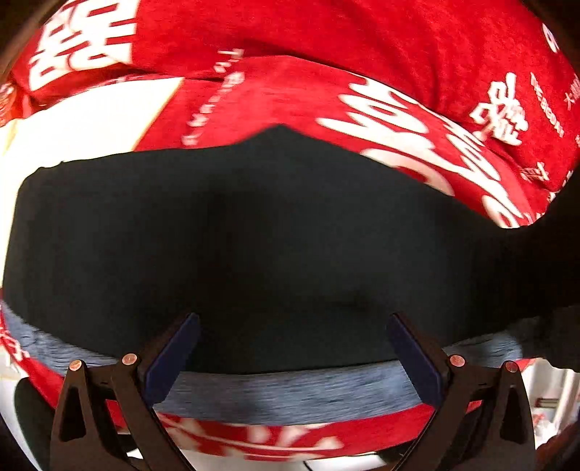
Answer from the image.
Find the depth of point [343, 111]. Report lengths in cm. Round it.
24 cm
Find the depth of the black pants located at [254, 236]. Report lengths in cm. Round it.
13 cm
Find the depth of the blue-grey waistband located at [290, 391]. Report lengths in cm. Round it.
11 cm
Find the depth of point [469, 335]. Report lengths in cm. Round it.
13 cm
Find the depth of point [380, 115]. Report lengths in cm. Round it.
25 cm
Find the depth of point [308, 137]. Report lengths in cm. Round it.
15 cm
